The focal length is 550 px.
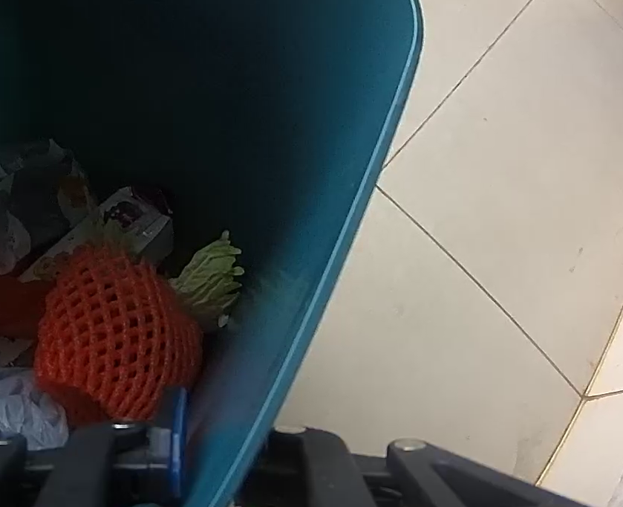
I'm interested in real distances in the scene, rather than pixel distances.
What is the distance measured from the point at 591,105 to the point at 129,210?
21.65 inches

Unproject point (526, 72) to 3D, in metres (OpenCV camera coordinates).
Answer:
(0.247, -0.201, 0.573)

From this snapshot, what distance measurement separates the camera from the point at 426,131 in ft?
1.613

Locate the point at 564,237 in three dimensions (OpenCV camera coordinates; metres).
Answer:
(0.246, -0.017, 0.501)

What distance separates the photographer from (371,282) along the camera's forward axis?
0.420 m

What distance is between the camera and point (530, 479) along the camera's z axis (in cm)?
40.4

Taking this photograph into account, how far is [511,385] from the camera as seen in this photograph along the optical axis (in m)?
0.428

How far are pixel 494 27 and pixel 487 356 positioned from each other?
1.244ft

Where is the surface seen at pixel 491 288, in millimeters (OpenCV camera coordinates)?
(153, 28, 454)

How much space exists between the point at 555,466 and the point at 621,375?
0.308 feet

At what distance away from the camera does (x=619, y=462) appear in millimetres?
333

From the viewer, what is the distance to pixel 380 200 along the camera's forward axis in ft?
1.474

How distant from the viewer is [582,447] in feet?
1.272

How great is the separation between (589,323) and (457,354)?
0.158m

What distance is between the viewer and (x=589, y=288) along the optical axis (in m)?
0.490

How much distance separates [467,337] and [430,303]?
0.137 ft

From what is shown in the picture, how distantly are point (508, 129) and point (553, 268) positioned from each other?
14.4 cm

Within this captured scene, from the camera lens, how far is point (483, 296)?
44.8 centimetres
